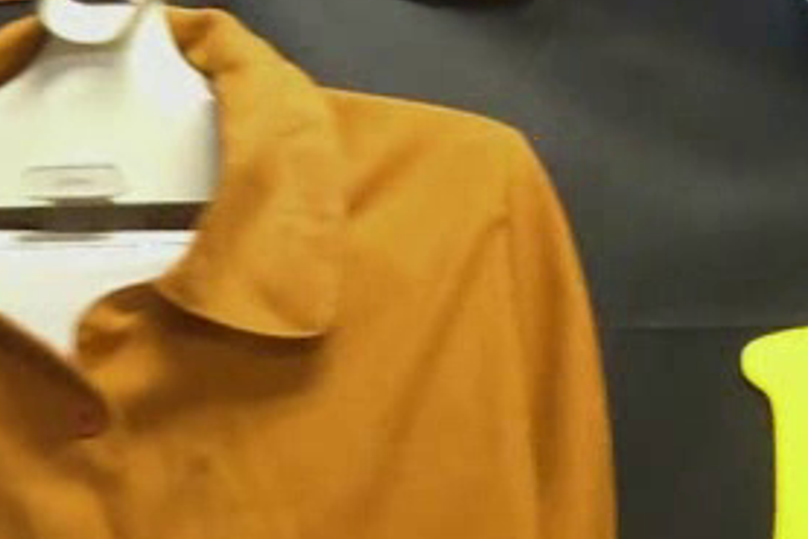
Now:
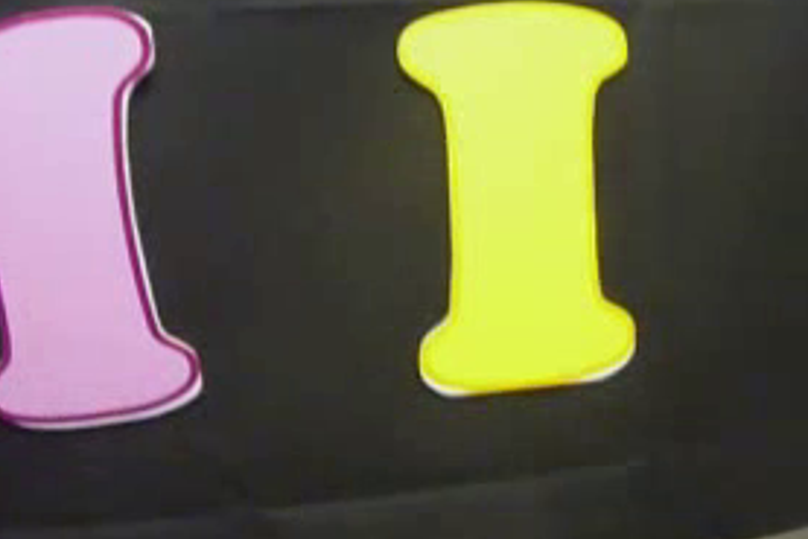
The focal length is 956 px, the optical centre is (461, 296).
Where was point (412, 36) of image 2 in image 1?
[751, 351]
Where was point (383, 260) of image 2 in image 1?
[725, 517]
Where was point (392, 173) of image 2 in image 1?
[736, 453]
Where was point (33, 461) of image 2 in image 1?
out of view
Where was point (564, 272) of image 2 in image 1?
out of view
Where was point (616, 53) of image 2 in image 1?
out of view
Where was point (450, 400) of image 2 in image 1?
out of view
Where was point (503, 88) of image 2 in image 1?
out of view
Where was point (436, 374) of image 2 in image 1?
out of view
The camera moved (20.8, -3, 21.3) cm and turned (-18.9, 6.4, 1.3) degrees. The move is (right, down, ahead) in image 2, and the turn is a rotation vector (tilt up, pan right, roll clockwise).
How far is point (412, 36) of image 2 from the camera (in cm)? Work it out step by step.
In image 1: (751, 351)
Lens distortion: too large to triangulate
Depth by eye ≈ 65.7 cm
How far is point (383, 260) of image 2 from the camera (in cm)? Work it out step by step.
In image 1: (725, 517)
Lens distortion: too large to triangulate
Depth by eye ≈ 69.3 cm
